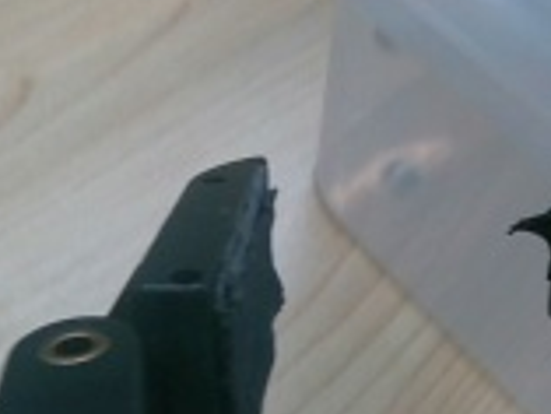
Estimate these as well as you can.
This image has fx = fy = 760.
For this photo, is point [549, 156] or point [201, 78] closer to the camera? Point [549, 156]
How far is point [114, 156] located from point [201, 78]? 0.042 m
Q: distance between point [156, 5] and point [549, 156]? 0.184 m
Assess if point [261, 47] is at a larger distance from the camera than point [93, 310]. Yes
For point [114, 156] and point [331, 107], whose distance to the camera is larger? Point [114, 156]
